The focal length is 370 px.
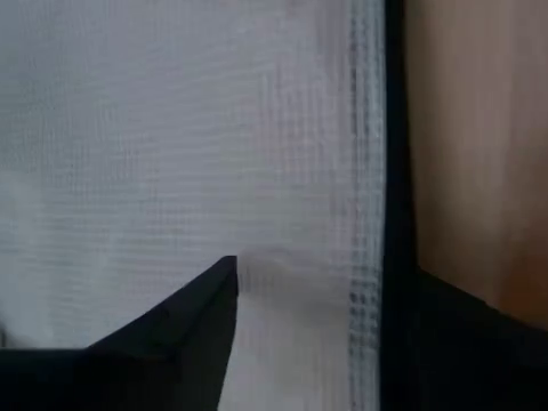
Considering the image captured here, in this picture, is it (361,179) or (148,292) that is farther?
(148,292)

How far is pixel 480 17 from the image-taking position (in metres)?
0.101

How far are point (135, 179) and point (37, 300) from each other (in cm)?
9.1

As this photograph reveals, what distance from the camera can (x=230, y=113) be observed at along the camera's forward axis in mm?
127

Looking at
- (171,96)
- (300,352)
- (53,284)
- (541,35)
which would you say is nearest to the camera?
(541,35)

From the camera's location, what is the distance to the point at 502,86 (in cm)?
9.9

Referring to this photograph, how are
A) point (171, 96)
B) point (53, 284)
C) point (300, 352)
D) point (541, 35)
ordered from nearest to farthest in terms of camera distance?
point (541, 35) < point (300, 352) < point (171, 96) < point (53, 284)

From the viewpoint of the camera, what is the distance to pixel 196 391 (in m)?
0.067

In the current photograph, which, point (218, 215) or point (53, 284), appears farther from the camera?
point (53, 284)

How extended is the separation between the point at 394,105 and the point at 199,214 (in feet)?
0.243

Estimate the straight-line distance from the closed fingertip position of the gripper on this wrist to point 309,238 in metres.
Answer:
0.010

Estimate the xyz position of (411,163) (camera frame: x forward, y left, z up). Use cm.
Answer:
(10.7, -4.0, 1.2)

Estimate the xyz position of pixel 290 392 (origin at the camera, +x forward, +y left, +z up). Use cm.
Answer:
(11.7, -0.5, -5.9)

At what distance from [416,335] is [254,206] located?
2.45 inches

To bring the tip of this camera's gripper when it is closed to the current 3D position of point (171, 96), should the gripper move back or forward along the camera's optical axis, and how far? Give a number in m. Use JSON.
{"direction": "forward", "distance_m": 0.030}

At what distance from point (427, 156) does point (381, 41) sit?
3.5 centimetres

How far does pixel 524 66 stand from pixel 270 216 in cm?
8.1

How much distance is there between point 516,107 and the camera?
9.7cm

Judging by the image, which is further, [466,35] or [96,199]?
[96,199]

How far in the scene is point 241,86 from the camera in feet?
0.406

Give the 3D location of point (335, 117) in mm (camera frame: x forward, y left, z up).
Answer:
(109, -18, 26)

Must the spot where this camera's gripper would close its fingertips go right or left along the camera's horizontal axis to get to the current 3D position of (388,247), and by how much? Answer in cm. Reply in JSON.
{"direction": "right", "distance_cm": 2.1}

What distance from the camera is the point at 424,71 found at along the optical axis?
10.8 centimetres

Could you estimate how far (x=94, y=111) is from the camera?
156mm

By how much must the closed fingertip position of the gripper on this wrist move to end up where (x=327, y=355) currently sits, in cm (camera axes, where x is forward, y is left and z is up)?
(0.2, -0.5, -2.6)

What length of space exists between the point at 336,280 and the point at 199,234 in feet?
0.171

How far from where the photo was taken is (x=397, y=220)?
4.10 inches
